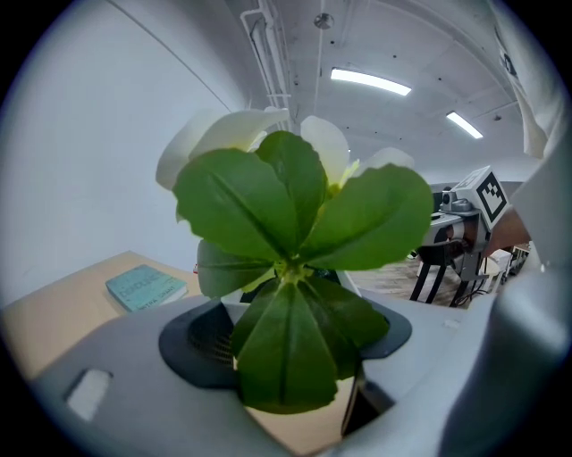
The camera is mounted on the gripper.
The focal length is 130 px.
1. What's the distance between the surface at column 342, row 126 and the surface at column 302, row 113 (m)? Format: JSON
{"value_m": 1.45}
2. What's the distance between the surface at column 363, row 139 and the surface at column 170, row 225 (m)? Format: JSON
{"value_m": 5.35}
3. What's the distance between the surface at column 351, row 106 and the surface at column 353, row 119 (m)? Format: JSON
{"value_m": 0.49}
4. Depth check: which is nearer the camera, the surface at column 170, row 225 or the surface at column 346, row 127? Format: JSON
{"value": "surface at column 170, row 225"}
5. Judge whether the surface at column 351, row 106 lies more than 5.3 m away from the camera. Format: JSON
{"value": false}
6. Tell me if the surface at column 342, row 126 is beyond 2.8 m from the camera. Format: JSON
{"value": true}
